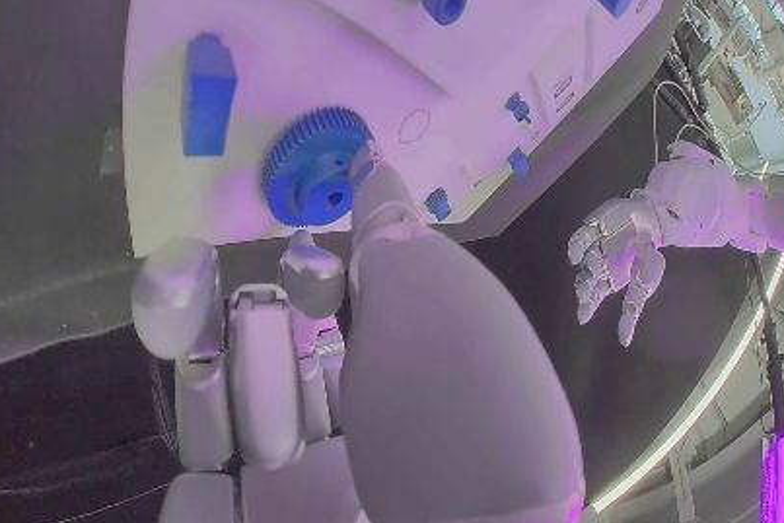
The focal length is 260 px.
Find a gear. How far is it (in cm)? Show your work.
Location: (318, 166)
Edges: (294, 226), (331, 107)
Apparent span = sqrt((331 - 294)**2 + (226 - 107)**2) = 125 px
Actual span ~ 5.4 cm
Depth = focal length * actual span / apparent span = 260 * 5.4 / 125 = 11.2 cm
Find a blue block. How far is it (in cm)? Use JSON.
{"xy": [209, 94], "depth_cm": 5.1}
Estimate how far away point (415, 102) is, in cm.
13.3
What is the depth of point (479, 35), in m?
0.10
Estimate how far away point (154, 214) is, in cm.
9.3
